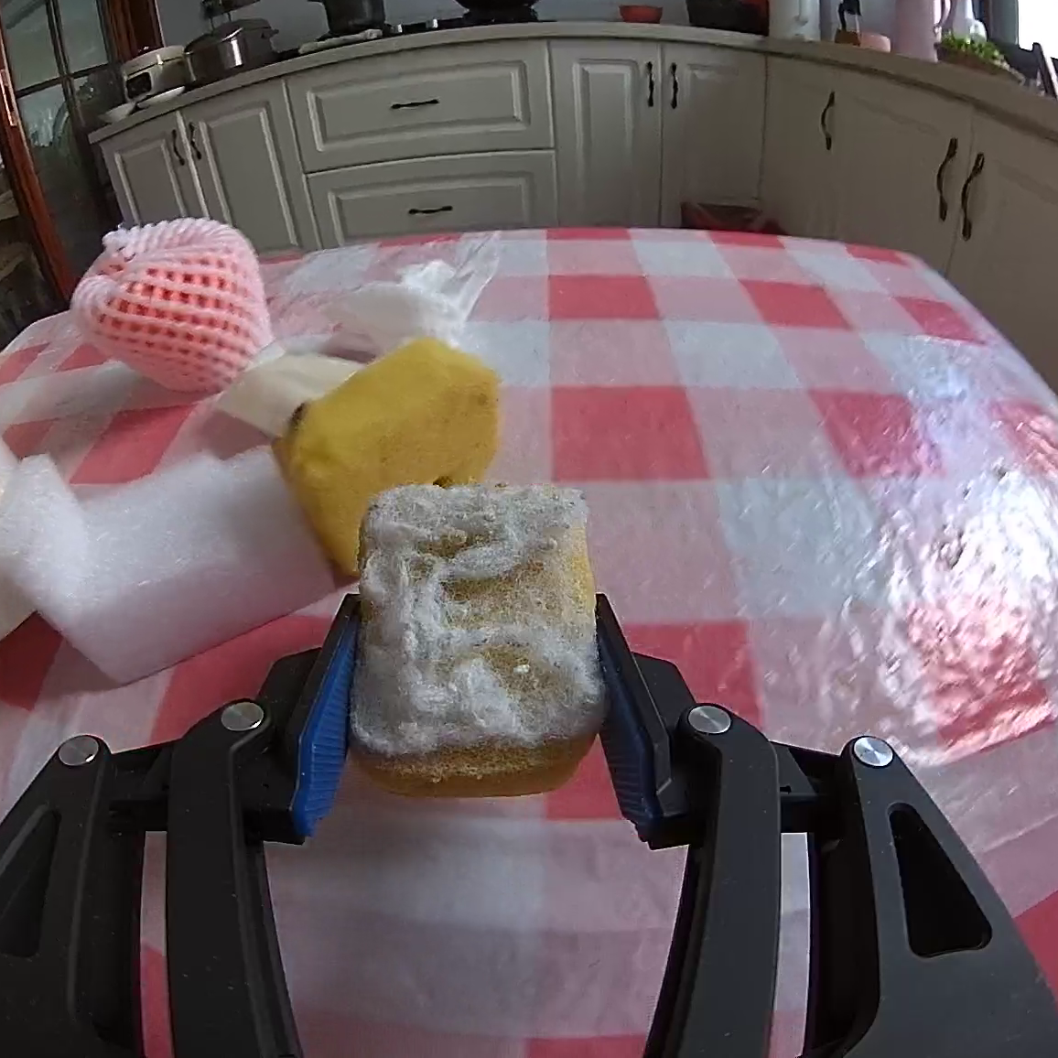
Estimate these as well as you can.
**At which pixel can you see a worn yellow sponge, and how far away, in cm?**
(x=474, y=647), 10 centimetres

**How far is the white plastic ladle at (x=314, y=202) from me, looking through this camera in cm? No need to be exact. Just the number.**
Not visible

**Give me the depth of the checked tablecloth at (x=789, y=454). Measure in cm. No need to be exact. Just the number.**
19

